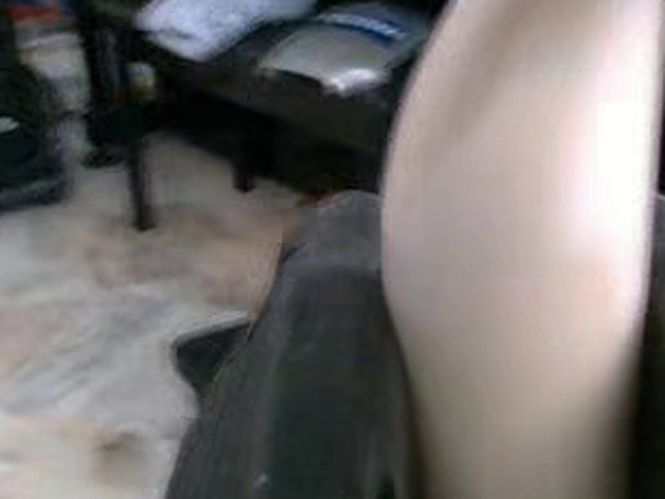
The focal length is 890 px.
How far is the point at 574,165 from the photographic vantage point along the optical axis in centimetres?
6.0

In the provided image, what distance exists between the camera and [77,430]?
117.2cm

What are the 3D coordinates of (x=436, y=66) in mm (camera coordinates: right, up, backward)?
(7, 13, -62)

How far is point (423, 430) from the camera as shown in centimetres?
7.0

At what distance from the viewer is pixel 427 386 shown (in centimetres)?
6.8

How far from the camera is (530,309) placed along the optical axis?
2.49 inches

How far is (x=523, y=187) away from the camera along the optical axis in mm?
60

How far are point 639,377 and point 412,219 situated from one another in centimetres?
2.3

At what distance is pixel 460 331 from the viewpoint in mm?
65

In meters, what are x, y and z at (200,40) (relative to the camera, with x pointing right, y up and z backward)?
(-0.181, 0.289, -1.220)

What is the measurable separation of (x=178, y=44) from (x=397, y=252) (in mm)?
1237

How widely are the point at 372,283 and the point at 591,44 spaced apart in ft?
0.09

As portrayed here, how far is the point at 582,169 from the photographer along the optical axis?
0.196ft

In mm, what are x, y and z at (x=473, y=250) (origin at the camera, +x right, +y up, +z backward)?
(10, 0, -62)

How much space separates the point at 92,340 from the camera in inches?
52.59
